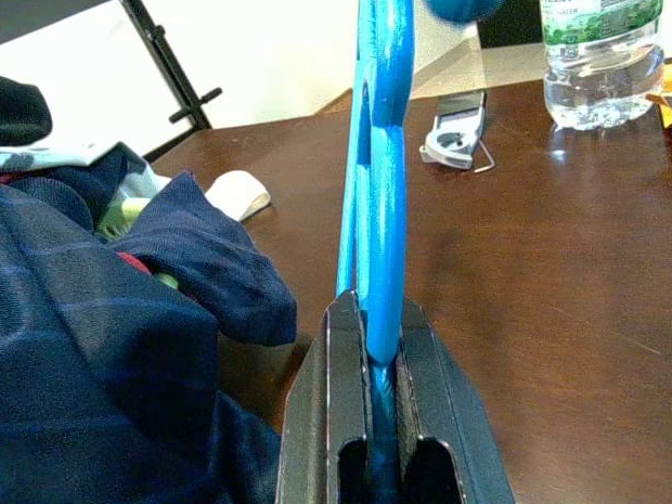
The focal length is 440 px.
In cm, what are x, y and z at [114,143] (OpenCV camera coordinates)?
(-17.5, -8.6, 34.5)

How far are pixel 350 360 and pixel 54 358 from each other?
0.304ft

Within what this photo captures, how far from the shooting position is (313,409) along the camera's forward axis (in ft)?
0.23

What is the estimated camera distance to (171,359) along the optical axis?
0.15 metres

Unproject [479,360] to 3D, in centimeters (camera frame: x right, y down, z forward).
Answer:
(7.7, 5.8, 23.6)

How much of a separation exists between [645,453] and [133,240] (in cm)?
24.3

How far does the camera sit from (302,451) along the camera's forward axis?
6.5 cm

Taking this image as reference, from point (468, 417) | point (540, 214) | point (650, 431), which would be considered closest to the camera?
point (468, 417)

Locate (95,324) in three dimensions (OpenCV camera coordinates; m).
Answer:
(-0.073, 0.022, 0.134)

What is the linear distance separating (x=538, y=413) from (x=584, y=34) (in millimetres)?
287

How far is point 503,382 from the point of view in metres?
0.22

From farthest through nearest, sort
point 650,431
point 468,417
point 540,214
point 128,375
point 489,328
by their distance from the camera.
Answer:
point 540,214 → point 489,328 → point 650,431 → point 128,375 → point 468,417

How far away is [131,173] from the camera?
1.226ft

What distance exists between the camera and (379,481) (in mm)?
73

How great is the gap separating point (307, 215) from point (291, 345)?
17.6 centimetres

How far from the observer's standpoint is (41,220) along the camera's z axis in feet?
0.50

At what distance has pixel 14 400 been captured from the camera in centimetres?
11.2

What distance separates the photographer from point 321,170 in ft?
1.67

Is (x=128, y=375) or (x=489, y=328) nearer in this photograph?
(x=128, y=375)

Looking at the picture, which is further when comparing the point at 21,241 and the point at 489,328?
the point at 489,328

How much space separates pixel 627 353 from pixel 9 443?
0.24 meters

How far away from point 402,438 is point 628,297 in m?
0.22

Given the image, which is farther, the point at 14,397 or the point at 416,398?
the point at 14,397
